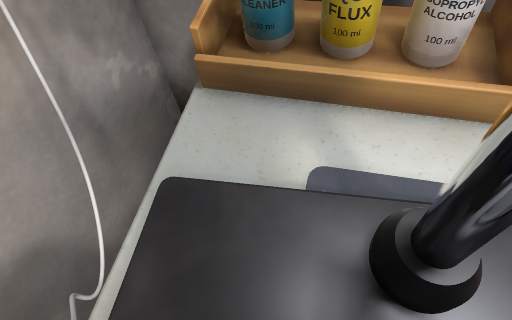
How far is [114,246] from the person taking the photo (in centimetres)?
49.4

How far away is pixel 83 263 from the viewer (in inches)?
17.10

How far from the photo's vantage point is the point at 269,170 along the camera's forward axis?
26.9 centimetres

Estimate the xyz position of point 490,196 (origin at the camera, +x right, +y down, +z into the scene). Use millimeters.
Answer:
(75, 12, 112)

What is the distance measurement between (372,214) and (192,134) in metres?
0.16

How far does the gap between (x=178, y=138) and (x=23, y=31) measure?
0.17m

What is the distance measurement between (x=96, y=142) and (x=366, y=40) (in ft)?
1.05

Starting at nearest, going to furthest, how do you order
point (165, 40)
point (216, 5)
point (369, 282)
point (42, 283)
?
point (369, 282) → point (216, 5) → point (42, 283) → point (165, 40)

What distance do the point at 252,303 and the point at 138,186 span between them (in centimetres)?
37.7

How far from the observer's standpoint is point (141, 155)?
0.53 meters

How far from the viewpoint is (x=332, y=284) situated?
0.657ft

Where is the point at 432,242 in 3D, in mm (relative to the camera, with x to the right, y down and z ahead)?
(78, 36, 156)

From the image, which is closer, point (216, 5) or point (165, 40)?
point (216, 5)

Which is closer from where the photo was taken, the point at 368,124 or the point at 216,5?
the point at 368,124

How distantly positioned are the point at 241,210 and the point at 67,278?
0.30 meters

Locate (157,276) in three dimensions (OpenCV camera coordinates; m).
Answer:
(-0.059, 0.070, 0.212)

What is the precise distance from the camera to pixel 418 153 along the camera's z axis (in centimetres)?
26.5

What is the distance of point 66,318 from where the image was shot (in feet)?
1.38

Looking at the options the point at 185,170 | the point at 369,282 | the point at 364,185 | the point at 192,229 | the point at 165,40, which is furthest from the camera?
the point at 165,40

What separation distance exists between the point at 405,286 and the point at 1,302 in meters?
0.35

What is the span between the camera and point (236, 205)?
232mm

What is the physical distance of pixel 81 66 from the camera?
0.38 metres

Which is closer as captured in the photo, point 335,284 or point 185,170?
point 335,284
